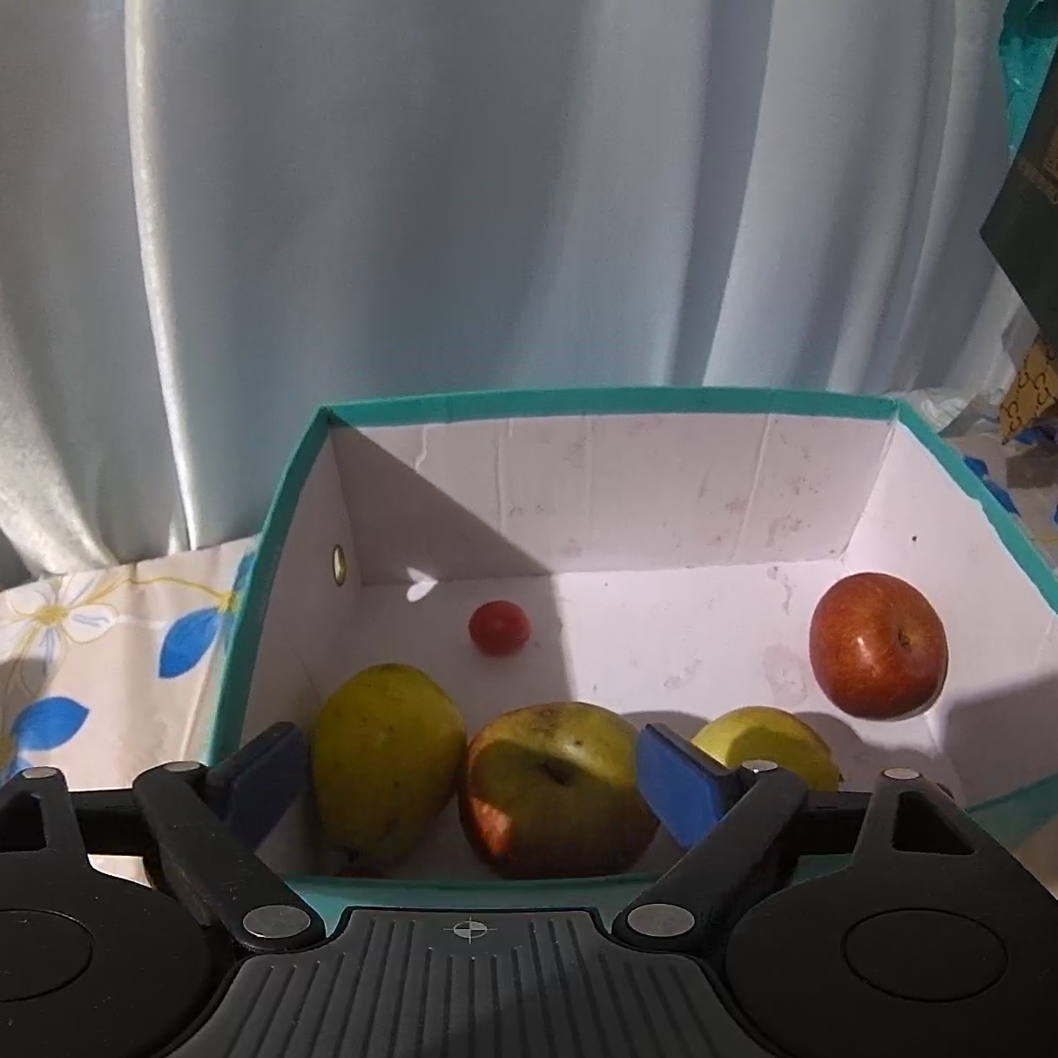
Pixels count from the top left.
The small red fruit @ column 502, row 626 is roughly 27 mm across.
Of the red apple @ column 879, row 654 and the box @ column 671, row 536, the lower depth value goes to the red apple.
